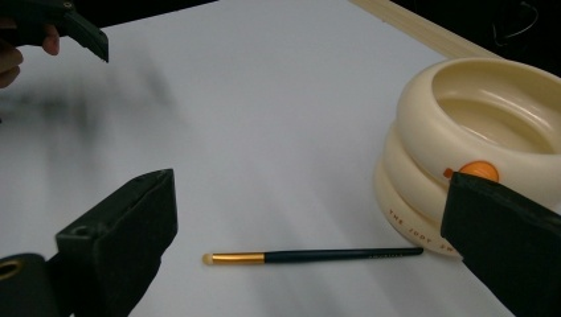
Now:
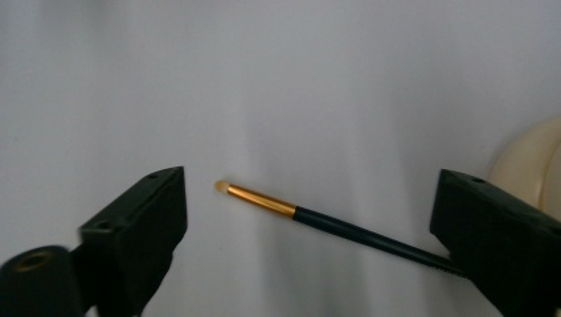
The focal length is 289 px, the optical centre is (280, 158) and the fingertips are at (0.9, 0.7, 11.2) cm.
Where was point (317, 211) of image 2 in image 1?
[279, 251]
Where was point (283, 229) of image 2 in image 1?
[259, 273]
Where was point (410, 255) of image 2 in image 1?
[354, 254]
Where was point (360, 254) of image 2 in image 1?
[321, 268]
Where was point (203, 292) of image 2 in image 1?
out of view
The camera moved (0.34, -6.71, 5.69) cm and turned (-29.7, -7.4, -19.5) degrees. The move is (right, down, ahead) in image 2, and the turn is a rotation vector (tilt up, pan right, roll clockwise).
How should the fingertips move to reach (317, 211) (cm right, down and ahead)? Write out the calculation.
Same point in image 1: (279, 251)
Lens distortion: small
Without the rotation = (279, 251) rotated by (29.7, 7.4, 19.5) degrees = (311, 101)
Shift in y = 101 − 211 = -110 px
Pixels from centre = 101 − 158 = -57 px
Depth = (focal length × move down − pixels from centre × move ahead) ÷ shift = (289 × (-6.71) − (-57) × 5.69) ÷ (-110) = (-1939.19 − (-324.33)) ÷ (-110) = -1614.86 ÷ (-110) = 14.7 cm
Right of the camera = (x − centre x) × depth ÷ focal length = (317 − 280) × 14.7 ÷ 289 = 1.9 cm
Down from the camera = (y − centre y) × depth ÷ focal length = (211 − 158) × 14.7 ÷ 289 = 2.7 cm
Offset = (right, down, depth) − fingertips = (1.9, 2.7, 14.7) − (0.9, 0.7, 11.2) = (1.0, 2.0, 3.5) cm
Is that point where the fingertips would close? no
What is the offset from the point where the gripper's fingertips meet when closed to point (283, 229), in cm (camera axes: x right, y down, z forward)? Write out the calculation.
Same point in image 1: (259, 273)
Lens distortion: small
Without the rotation = (259, 273) rotated by (29.7, 7.4, 19.5) degrees = (287, 113)
Shift in y = 113 − 229 = -116 px
Pixels from centre = 113 − 158 = -45 px
Depth = (focal length × move down − pixels from centre × move ahead) ÷ shift = (289 × (-6.71) − (-45) × 5.69) ÷ (-116) = (-1939.19 − (-256.05)) ÷ (-116) = -1683.14 ÷ (-116) = 14.5 cm
Right of the camera = (x − centre x) × depth ÷ focal length = (283 − 280) × 14.5 ÷ 289 = 0.2 cm
Down from the camera = (y − centre y) × depth ÷ focal length = (229 − 158) × 14.5 ÷ 289 = 3.6 cm
Offset = (right, down, depth) − fingertips = (0.2, 3.6, 14.5) − (0.9, 0.7, 11.2) = (-0.7, 2.9, 3.3) cm
Is that point where the fingertips would close? no
